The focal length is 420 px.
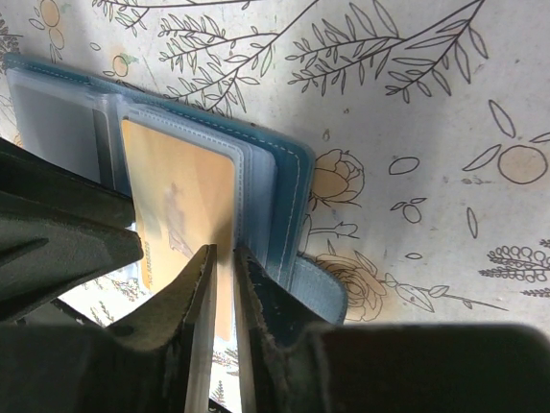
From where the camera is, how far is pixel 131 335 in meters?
0.07

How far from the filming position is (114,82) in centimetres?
15.6

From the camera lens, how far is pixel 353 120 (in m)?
0.11

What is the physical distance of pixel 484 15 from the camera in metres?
0.09

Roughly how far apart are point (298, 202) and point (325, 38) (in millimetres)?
49

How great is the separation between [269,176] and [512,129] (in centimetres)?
6.3

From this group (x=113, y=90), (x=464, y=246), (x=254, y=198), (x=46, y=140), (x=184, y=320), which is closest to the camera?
(x=184, y=320)

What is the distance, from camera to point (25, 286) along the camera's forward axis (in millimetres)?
144

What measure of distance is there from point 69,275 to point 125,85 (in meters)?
0.08

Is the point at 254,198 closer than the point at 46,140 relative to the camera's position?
Yes

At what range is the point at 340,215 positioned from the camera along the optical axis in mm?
130

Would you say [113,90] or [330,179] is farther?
[113,90]

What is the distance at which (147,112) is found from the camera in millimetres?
143

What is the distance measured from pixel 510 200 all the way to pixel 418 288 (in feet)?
0.12

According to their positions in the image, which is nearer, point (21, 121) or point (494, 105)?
point (494, 105)

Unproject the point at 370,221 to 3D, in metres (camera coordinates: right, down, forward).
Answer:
(0.027, 0.004, 0.126)

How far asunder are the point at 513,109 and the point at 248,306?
0.233ft

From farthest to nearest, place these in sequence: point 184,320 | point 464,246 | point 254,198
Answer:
point 254,198
point 464,246
point 184,320

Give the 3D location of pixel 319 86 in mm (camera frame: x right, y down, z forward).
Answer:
(12, -32, 115)

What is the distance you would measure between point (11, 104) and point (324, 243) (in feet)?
0.61

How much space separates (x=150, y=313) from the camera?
8.3 cm

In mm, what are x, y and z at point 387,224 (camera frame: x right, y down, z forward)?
(32, 5, 123)

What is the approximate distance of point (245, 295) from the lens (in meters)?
0.10
